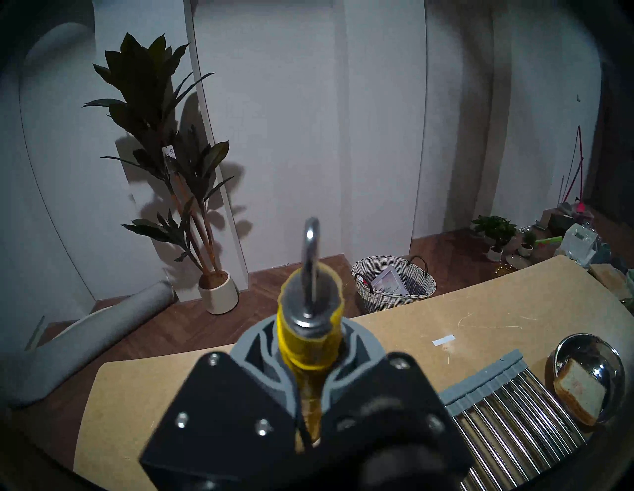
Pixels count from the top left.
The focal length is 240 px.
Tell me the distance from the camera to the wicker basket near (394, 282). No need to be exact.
1.3 m
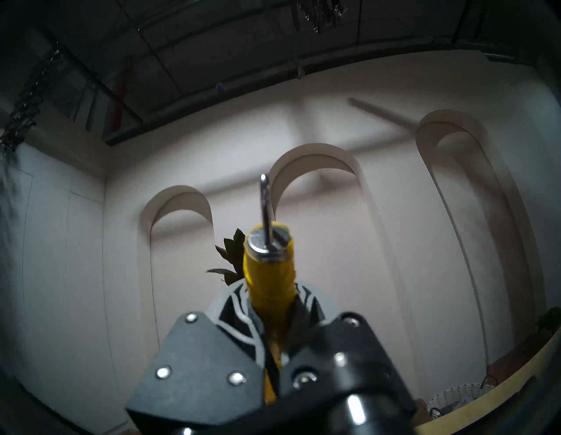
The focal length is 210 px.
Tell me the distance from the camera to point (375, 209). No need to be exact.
1.6 m
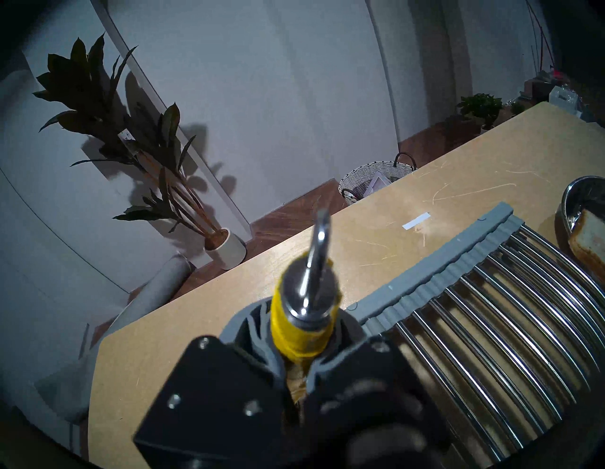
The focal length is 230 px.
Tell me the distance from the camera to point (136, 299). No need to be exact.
1.5 m
